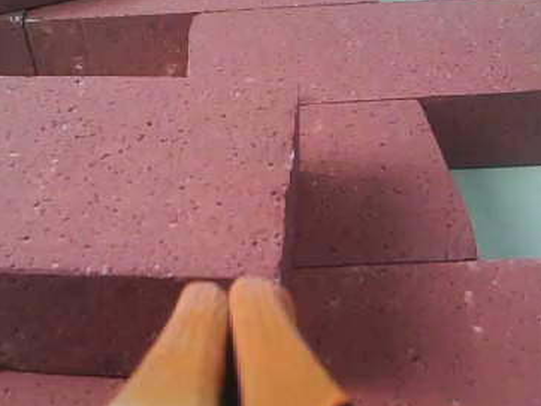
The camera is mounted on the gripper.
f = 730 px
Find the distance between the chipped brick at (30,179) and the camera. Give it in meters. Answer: Approximately 0.262 m.
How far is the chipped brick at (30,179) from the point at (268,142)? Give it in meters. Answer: 0.088 m
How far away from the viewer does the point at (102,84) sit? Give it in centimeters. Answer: Roughly 31.2 cm from the viewpoint.
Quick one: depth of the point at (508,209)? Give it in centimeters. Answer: The camera is 39.8 cm from the point at (508,209).
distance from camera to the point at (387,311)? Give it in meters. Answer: About 0.279 m.
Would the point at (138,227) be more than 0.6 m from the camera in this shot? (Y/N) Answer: N
